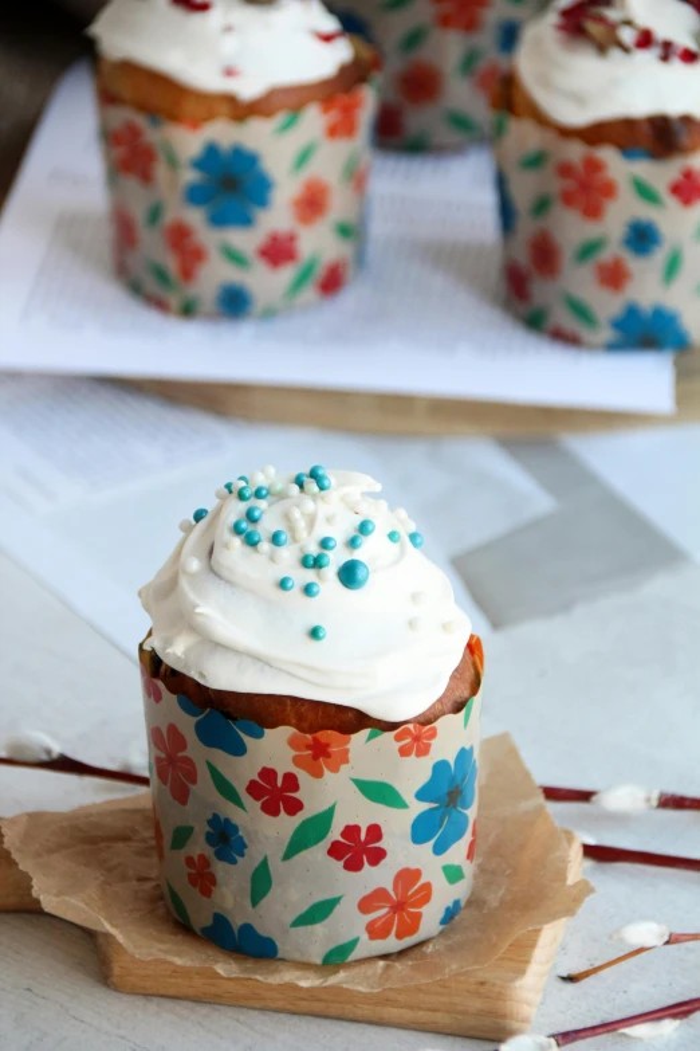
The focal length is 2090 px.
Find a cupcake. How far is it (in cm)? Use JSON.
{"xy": [309, 722], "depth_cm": 42.9}
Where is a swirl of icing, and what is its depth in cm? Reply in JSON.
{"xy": [303, 592], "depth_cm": 43.3}
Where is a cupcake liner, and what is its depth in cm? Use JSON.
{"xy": [313, 830], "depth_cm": 43.8}
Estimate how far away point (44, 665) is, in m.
0.580
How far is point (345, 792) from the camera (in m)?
0.435
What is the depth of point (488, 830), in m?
0.495
